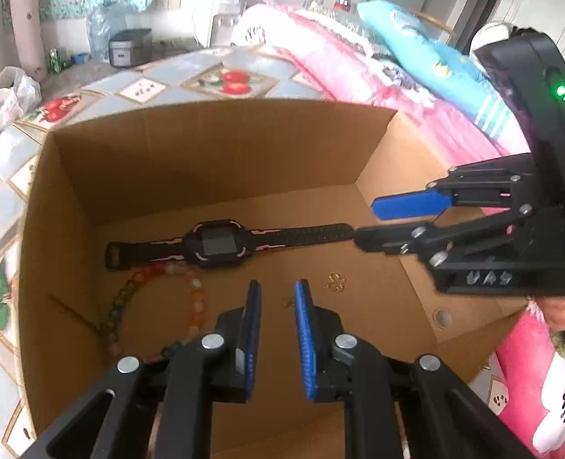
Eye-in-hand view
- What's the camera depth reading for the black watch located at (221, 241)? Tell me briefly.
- 8.6 in.
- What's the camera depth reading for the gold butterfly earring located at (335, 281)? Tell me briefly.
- 9.5 in.
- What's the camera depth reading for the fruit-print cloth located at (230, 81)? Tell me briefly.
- 15.5 in.
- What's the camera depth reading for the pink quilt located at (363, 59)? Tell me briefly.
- 20.3 in.
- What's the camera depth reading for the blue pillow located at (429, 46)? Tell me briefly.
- 21.0 in.
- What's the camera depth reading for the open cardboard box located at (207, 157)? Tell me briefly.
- 7.8 in.
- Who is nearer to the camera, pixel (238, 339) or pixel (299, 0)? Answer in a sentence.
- Pixel (238, 339) is nearer the lens.
